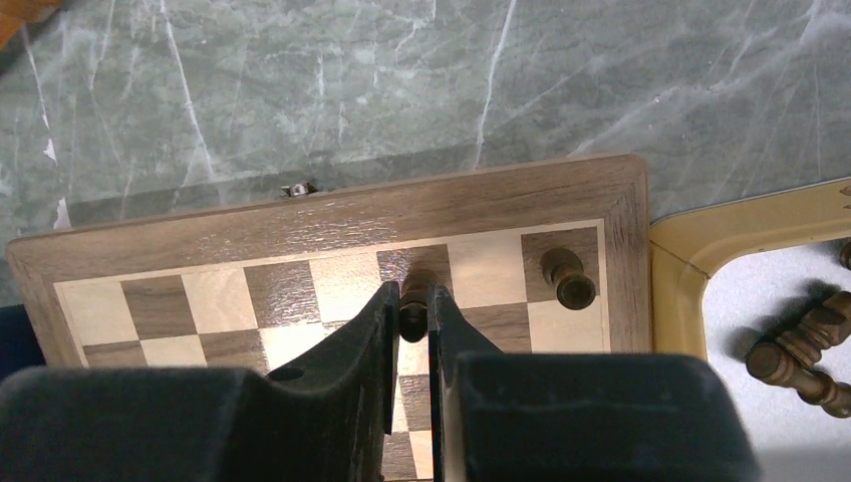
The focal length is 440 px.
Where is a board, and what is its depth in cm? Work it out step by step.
Position in the image: (232, 300)
Edges: (22, 288), (646, 252)
Size in the image = √((646 − 22)² + (288 − 252)²) = 625 px
Actual size ≈ 28.6 cm
Depth = focal length × actual size / size in the image = 440 × 28.6 / 625 = 20.1 cm
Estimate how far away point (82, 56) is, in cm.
20.1
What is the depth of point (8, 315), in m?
0.224
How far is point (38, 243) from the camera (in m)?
0.199
